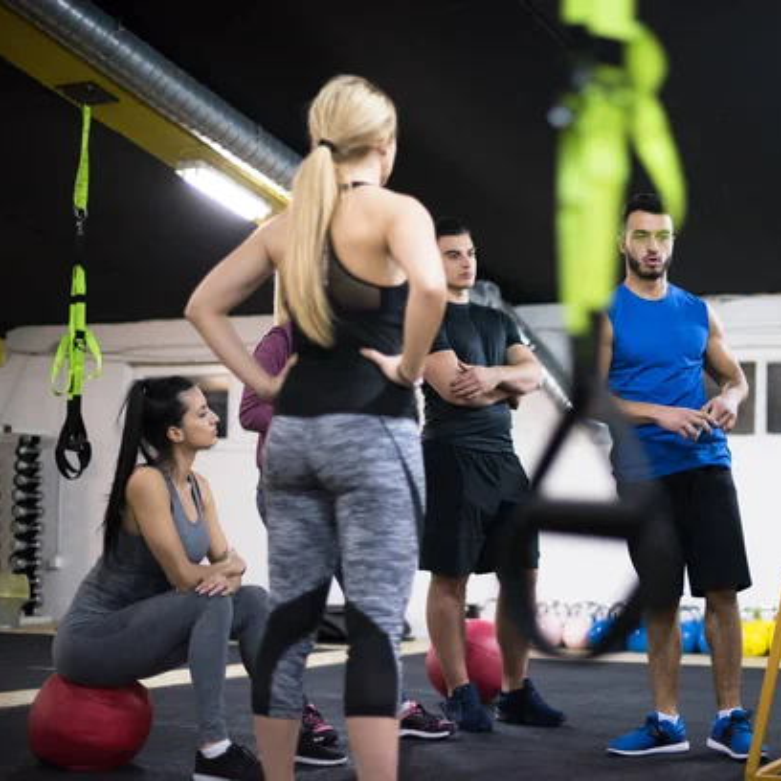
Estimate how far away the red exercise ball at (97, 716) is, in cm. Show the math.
Edges: (27, 722), (152, 722)
Physical span ≈ 27.0 cm
Span in pixels = 152 − 27 = 125 px
Focal length ≈ 1330 px
Depth = focal length × physical span / span in pixels = 1330 × 27.0 / 125 = 287.3 cm
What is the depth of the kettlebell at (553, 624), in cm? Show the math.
Edges: (554, 602), (554, 646)
Physical span ≈ 25.4 cm
Span in pixels = 646 − 602 = 44 px
Depth = focal length × physical span / span in pixels = 1330 × 25.4 / 44 = 767.8 cm
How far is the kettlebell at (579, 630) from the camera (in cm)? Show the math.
Edges: (583, 605), (571, 649)
Physical span ≈ 24.7 cm
Span in pixels = √((583 − 571)² + (649 − 605)²) = 46 px
Depth = focal length × physical span / span in pixels = 1330 × 24.7 / 46 = 714.2 cm
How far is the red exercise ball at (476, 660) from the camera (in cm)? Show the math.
Edges: (482, 619), (483, 703)
Physical span ≈ 24.2 cm
Span in pixels = √((483 − 482)² + (703 − 619)²) = 84 px
Depth = focal length × physical span / span in pixels = 1330 × 24.2 / 84 = 383.2 cm
